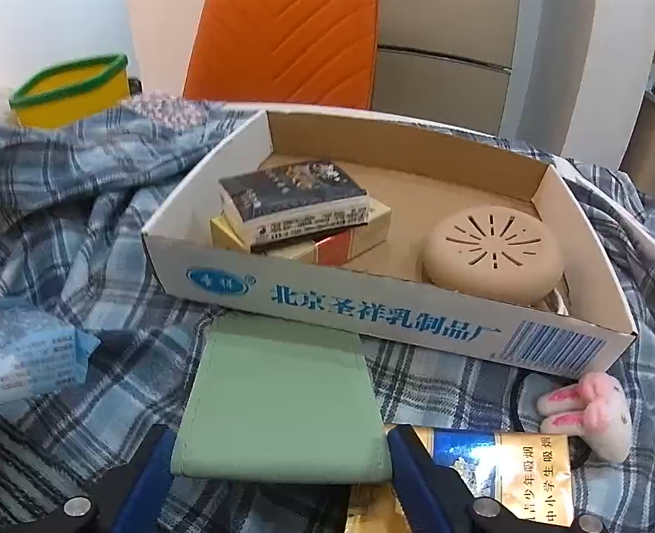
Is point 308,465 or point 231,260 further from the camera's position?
point 231,260

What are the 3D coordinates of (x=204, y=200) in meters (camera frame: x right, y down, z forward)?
(-0.073, -0.041, 0.221)

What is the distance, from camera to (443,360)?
170mm

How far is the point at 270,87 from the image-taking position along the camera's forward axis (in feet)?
1.99

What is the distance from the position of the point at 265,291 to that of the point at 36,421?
0.433 ft

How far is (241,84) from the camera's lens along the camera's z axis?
62.3 centimetres

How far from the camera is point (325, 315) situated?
0.558ft

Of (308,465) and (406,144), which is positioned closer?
(308,465)

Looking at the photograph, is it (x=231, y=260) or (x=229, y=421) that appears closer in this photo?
(x=229, y=421)

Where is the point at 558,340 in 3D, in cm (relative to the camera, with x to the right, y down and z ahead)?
(10.4, 2.8, 14.7)

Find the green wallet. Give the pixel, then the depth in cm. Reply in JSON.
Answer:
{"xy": [279, 403], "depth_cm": 12.5}

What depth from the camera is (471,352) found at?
16.5 cm

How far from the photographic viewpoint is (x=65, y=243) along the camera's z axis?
8.53 inches

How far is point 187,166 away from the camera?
0.29m

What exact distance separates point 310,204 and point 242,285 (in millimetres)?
49

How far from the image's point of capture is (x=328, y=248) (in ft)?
0.64

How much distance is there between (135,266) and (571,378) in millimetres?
249
